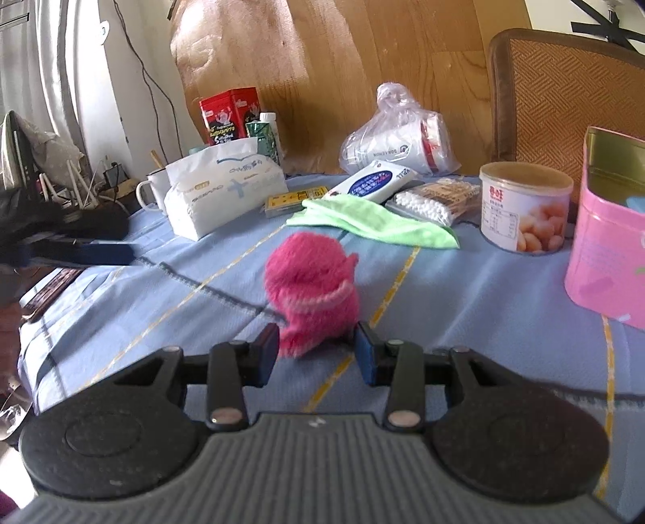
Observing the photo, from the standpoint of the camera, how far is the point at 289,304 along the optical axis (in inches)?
5.78

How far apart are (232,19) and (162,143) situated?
0.406m

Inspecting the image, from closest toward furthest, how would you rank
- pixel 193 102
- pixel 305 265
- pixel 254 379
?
pixel 254 379 < pixel 305 265 < pixel 193 102

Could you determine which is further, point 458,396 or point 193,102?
point 193,102

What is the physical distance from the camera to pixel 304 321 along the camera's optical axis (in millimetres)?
148

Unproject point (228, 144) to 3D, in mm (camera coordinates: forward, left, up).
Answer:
(384, 119, 158)

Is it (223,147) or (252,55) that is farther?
(252,55)

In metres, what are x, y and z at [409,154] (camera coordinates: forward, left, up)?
(0.375, -0.128, 0.141)

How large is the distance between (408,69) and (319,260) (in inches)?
16.57

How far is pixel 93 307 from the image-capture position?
0.258m

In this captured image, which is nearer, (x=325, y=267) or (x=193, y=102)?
(x=325, y=267)

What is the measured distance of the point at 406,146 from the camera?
0.375m

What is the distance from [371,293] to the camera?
19.7 cm

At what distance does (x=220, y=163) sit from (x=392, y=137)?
239 millimetres

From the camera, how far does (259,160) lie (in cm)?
40.7

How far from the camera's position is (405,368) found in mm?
77

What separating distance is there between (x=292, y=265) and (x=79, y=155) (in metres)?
0.947

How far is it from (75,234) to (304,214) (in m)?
0.239

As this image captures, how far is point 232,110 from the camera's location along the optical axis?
468 mm

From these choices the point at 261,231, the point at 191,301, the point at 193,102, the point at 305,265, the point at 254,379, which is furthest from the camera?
the point at 193,102

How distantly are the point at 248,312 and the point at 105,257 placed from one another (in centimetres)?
12.2

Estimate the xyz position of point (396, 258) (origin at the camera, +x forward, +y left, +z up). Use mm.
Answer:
(226, -63, 1)

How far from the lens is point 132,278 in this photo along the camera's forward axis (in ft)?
0.938
